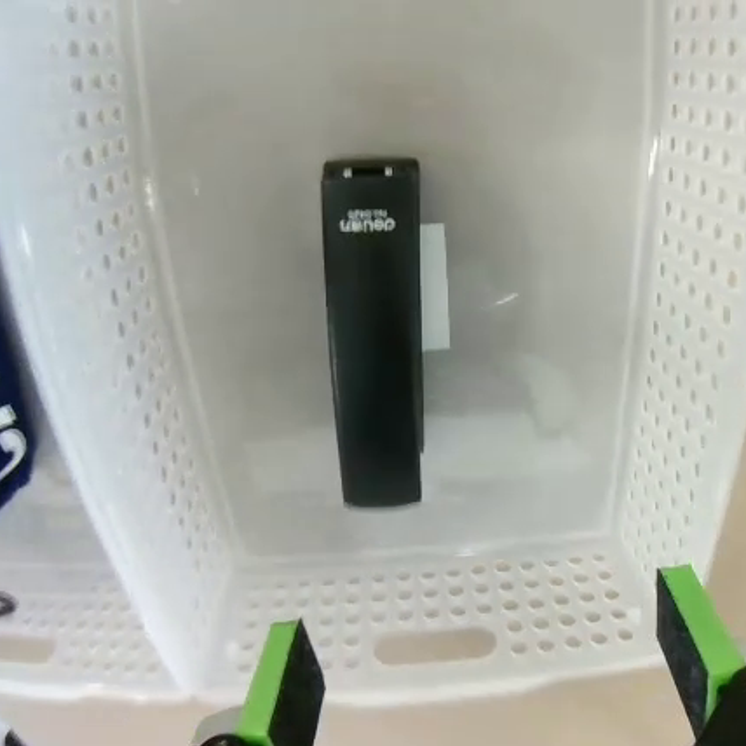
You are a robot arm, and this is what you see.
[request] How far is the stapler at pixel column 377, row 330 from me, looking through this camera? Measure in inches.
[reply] about 7.6 inches
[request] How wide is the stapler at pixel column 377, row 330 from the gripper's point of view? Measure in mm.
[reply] about 29 millimeters
